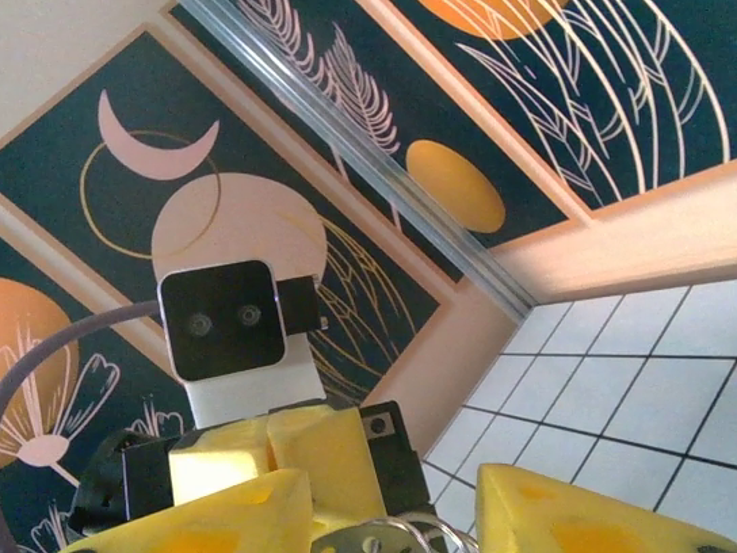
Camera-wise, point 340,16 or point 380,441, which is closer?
point 380,441
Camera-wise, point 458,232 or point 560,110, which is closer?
point 560,110
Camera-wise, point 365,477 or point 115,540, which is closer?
point 115,540
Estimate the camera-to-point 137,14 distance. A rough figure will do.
0.80 meters
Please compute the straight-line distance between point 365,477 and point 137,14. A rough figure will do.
0.87 meters
